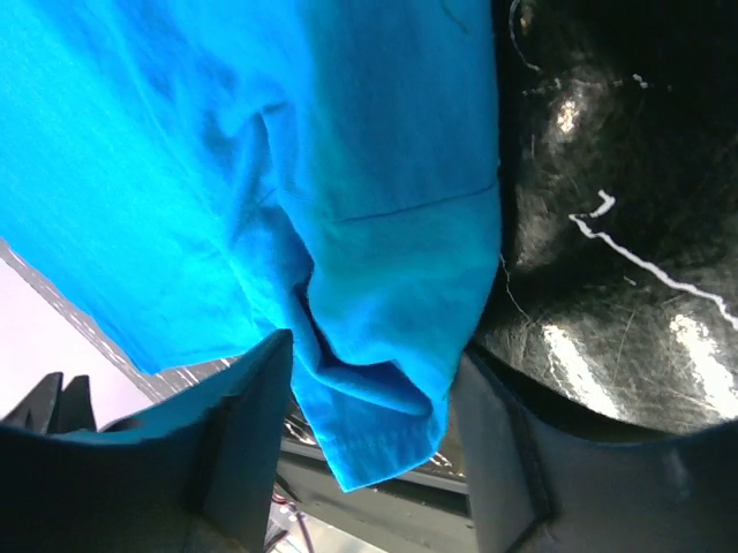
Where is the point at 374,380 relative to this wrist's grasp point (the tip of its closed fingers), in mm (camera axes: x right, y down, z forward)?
(2, 14, 5)

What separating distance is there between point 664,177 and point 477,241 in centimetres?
3.7

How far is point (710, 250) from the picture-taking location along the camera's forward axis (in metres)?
0.087

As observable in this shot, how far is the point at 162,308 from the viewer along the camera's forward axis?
327 mm

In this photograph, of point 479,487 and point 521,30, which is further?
point 479,487

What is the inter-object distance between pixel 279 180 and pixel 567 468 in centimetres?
8.7

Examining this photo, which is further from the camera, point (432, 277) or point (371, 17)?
point (432, 277)

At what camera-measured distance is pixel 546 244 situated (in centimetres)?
10.8

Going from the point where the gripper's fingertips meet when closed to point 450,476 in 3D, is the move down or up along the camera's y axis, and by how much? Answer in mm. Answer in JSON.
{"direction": "down", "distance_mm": 85}

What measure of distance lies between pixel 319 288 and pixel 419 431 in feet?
0.259

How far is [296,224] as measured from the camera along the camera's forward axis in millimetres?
109

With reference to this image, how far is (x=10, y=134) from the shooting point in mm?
271

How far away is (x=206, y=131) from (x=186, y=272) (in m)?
0.134

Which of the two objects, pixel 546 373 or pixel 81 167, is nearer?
pixel 546 373

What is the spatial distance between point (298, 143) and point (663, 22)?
72mm

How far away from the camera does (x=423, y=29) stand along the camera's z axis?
7.8cm

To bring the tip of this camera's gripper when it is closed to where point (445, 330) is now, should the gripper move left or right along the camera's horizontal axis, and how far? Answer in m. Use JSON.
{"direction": "right", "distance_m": 0.021}

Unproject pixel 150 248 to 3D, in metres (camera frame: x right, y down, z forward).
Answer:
(-0.129, -0.019, 0.259)

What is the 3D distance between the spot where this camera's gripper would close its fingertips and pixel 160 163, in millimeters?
114

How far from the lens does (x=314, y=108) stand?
89mm

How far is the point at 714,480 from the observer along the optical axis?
0.124ft

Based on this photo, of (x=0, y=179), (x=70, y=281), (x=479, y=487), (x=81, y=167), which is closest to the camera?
(x=479, y=487)

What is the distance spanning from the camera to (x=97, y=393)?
0.749 meters

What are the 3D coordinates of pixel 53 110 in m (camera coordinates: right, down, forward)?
(-0.153, -0.082, 0.213)

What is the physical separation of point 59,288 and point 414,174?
566mm

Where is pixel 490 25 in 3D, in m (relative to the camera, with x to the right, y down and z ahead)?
(0.021, -0.046, 0.081)

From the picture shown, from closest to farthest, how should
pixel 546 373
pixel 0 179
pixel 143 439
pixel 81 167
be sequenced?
pixel 143 439
pixel 546 373
pixel 81 167
pixel 0 179
